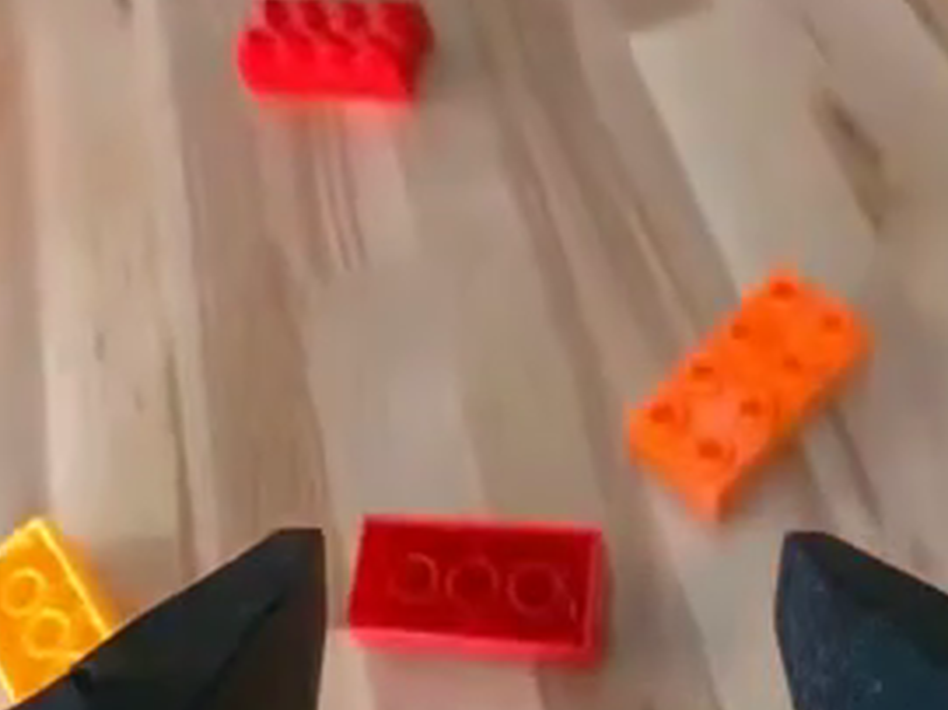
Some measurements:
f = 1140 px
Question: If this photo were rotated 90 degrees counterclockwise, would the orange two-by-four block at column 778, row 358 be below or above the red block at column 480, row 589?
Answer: above

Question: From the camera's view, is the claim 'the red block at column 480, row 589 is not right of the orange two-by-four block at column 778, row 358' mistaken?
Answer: no

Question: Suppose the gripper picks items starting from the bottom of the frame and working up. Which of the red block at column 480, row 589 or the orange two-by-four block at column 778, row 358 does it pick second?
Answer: the orange two-by-four block

